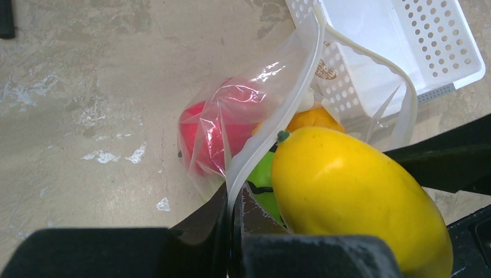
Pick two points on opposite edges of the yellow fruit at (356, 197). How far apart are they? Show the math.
Physical size ≈ 8.6 cm
Opposite edges: (272, 164), (448, 234)
Size in pixels = √((448 − 272)² + (234 − 164)²) = 189 px
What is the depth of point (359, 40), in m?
0.395
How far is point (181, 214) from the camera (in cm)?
31.0
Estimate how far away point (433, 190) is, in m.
0.395
